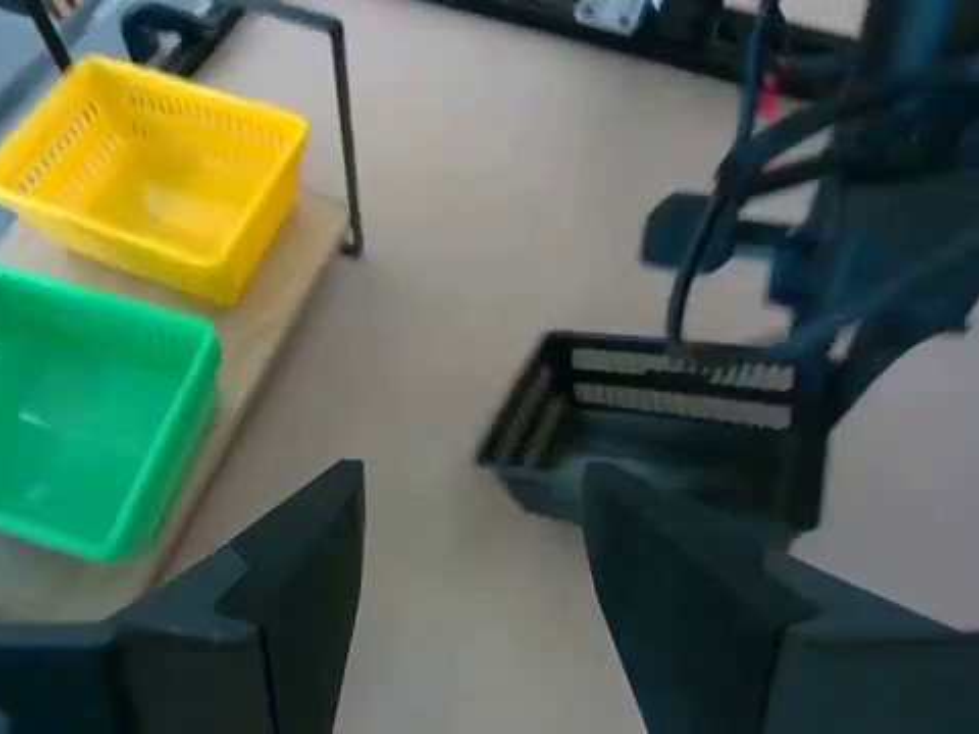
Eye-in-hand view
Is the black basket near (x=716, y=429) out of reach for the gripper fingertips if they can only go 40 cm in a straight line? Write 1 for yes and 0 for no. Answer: 0
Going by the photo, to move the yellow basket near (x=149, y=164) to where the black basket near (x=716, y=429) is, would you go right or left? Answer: Right
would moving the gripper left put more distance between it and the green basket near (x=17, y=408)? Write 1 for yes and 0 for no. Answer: 0
